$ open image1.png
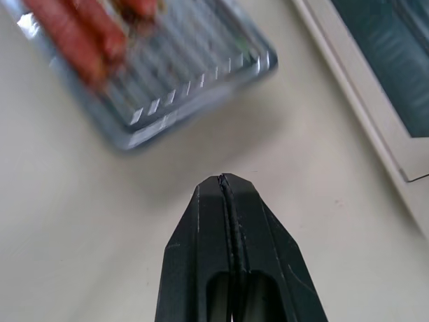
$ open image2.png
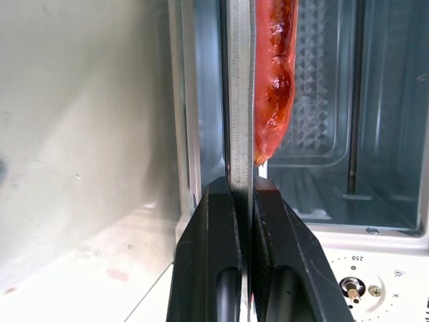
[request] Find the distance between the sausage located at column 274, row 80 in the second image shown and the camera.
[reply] Around 9.1 cm.
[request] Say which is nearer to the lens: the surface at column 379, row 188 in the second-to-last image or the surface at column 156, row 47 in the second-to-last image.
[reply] The surface at column 156, row 47 in the second-to-last image sits closer.
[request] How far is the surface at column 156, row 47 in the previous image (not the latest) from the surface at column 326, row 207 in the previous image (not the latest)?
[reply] About 17.4 cm apart.
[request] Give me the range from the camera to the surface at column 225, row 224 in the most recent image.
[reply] I'd say 6.5 cm.
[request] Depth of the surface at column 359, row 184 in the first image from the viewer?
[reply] The surface at column 359, row 184 in the first image sits about 22.6 cm away.
